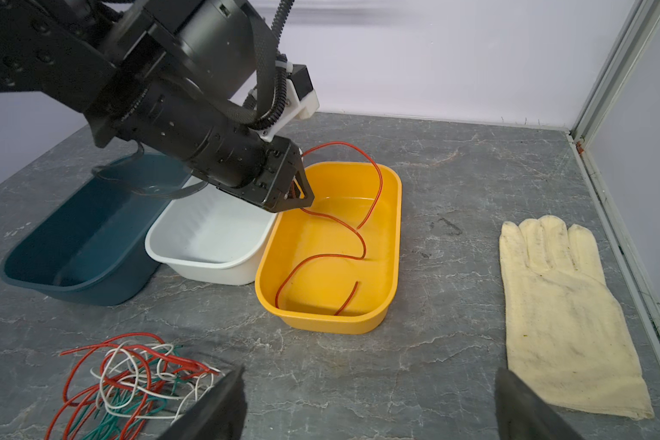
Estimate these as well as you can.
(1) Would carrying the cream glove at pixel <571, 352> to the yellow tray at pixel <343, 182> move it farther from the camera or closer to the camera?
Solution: farther
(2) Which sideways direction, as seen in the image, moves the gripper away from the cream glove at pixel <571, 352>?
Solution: left
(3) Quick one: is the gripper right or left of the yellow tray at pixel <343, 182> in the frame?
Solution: right
